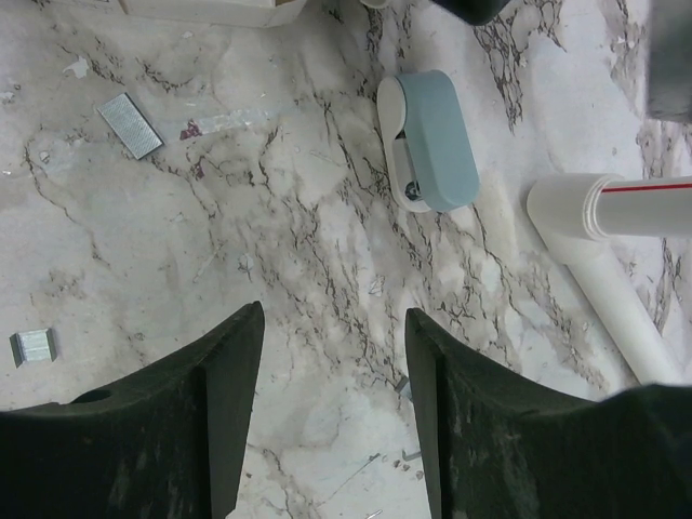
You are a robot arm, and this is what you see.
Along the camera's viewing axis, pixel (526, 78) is 9.3 inches out.
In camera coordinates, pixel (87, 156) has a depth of 6.7 inches.
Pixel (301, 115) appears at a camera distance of 7.7 inches.
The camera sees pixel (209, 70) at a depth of 7.1 inches.
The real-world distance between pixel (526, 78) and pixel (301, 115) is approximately 5.2 inches.
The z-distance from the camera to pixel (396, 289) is 9.0 inches.
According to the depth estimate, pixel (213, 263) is 7.6 inches from the camera.
